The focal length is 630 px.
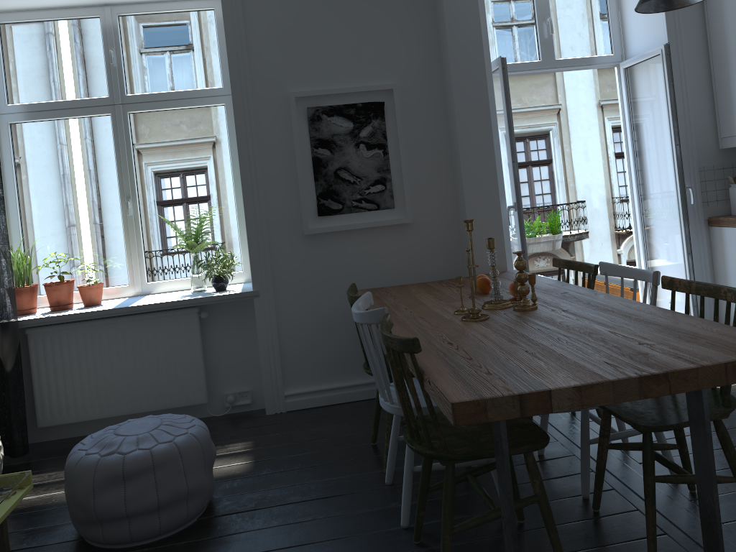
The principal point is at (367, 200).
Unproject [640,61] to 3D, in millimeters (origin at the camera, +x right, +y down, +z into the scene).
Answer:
(1922, -983, 4471)

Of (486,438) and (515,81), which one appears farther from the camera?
(515,81)

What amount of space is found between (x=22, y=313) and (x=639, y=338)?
3.54 m

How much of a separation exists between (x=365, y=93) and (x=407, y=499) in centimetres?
244

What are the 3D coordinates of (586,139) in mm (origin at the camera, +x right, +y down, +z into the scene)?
(4468, -1240, 12920)

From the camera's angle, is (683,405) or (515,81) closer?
(683,405)

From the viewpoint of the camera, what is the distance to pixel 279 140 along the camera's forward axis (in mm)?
3944

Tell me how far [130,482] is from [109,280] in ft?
6.77

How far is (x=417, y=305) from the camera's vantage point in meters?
3.07

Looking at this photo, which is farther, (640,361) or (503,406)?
(640,361)

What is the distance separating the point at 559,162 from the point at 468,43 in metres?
9.57

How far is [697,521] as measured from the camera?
2.21m

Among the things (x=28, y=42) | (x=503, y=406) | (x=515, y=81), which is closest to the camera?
(x=503, y=406)

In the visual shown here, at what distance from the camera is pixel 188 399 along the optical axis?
387 centimetres

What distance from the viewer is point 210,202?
14.3 feet

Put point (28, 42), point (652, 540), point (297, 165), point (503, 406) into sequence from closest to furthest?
point (503, 406) → point (652, 540) → point (297, 165) → point (28, 42)

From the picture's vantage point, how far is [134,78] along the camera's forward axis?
431cm

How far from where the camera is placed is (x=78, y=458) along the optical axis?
2.54 metres

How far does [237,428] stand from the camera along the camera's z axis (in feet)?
12.2

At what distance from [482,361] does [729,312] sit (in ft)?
3.06

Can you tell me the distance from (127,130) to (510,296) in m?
2.79

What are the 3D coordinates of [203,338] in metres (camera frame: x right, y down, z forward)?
(-1.04, 0.87, 3.98)

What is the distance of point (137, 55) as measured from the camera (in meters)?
4.31
